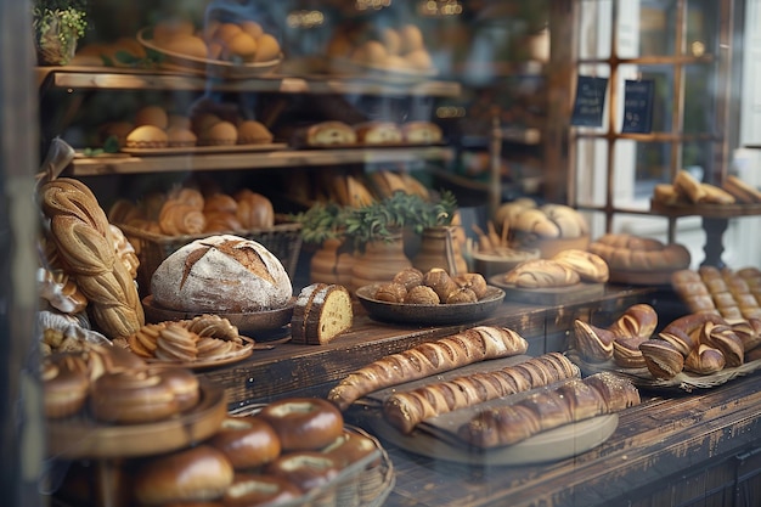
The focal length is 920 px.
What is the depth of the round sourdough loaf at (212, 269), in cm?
255.5
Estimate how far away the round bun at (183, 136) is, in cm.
410.5
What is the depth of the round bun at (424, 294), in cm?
288.6
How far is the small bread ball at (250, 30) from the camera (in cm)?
439.1
